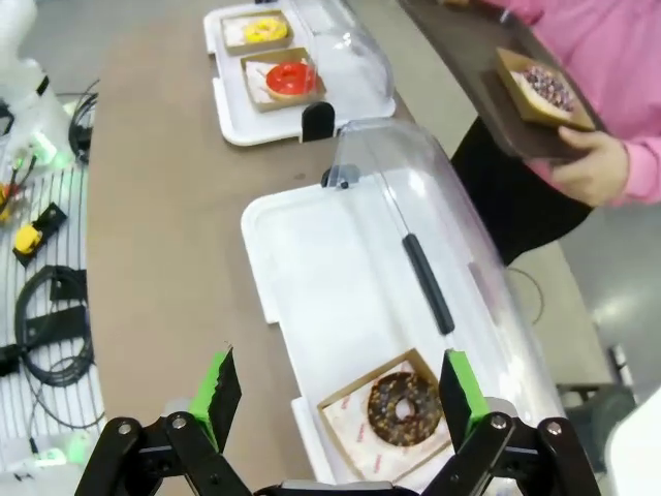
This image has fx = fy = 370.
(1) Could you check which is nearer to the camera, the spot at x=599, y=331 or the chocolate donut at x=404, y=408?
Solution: I'd say the chocolate donut at x=404, y=408.
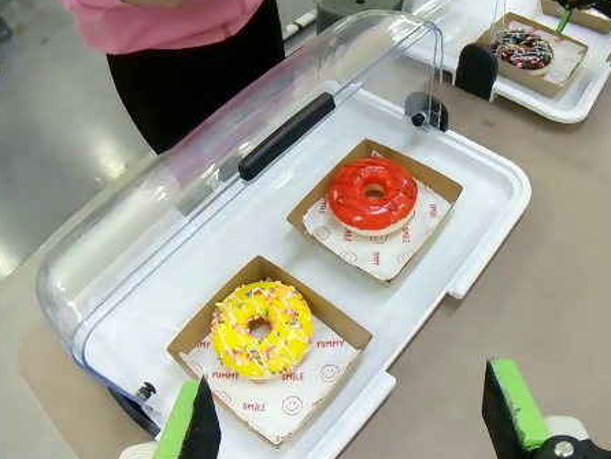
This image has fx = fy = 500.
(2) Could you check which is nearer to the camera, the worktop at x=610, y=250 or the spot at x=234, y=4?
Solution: I'd say the worktop at x=610, y=250.
